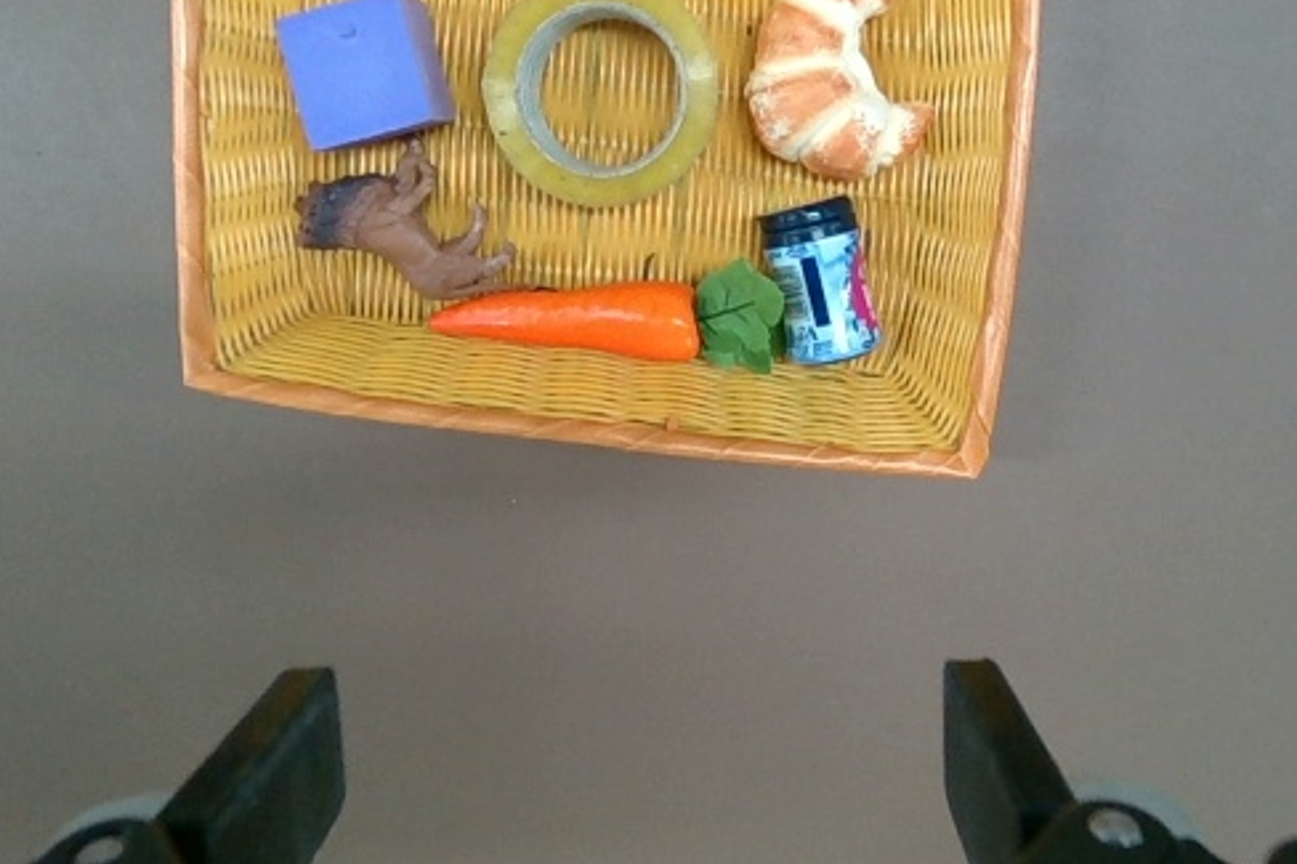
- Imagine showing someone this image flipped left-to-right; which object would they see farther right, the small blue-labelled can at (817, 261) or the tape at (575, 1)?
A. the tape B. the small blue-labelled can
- A
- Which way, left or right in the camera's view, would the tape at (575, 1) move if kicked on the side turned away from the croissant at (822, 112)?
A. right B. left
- A
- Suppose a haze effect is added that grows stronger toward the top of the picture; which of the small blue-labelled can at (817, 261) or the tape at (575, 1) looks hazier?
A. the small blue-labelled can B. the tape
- B
